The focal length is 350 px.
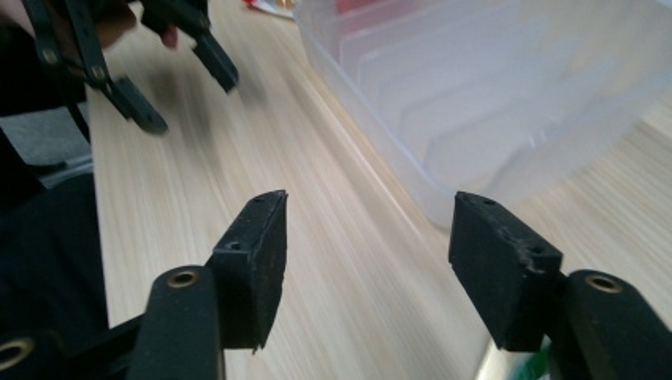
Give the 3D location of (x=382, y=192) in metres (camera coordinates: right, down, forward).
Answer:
(0.031, 0.002, 0.231)

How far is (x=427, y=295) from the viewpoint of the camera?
0.190 m

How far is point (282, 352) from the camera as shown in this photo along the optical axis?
0.589 feet

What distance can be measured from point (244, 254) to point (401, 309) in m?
0.139

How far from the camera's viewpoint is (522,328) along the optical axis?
2.89 inches

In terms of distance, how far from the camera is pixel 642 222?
20.3cm

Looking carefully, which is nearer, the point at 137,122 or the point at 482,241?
the point at 482,241

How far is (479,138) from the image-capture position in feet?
0.813

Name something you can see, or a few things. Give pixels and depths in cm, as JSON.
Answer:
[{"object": "container", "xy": [476, 87], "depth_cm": 27.2}]

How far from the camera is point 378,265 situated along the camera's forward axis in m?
0.202

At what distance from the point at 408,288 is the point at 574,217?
0.113 metres

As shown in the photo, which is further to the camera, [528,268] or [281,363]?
[281,363]

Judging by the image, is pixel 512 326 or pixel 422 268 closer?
pixel 512 326

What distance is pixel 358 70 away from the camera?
285 millimetres

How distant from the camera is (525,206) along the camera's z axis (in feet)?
0.707

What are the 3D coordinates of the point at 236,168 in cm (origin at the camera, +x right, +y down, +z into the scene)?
(-7.3, -1.6, 25.3)

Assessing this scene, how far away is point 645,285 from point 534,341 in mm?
164

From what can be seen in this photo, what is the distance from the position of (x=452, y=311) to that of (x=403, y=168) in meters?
0.084
